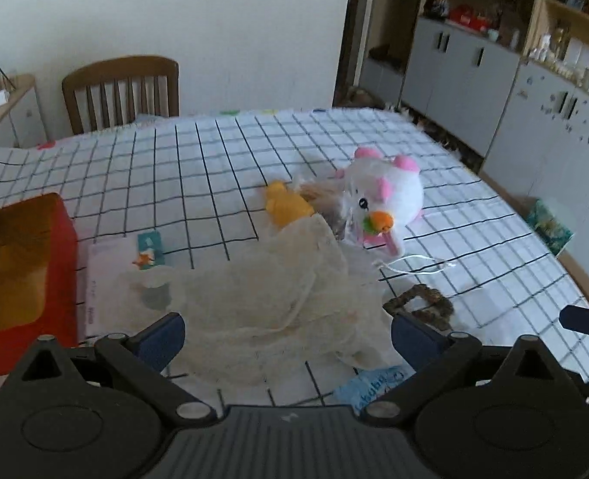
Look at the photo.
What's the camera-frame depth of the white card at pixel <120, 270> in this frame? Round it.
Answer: From the viewpoint of this photo, the white card at pixel <120, 270> is 28 cm away.
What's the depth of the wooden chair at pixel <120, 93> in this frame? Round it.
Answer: From the viewpoint of this photo, the wooden chair at pixel <120, 93> is 98 cm away.
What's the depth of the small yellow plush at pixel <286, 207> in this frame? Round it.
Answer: From the viewpoint of this photo, the small yellow plush at pixel <286, 207> is 35 cm away.
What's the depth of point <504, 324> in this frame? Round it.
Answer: From the viewpoint of this photo, point <504, 324> is 30 cm away.
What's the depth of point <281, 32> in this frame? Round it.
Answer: From the viewpoint of this photo, point <281, 32> is 112 cm away.
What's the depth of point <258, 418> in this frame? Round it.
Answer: From the viewpoint of this photo, point <258, 418> is 6 cm away.
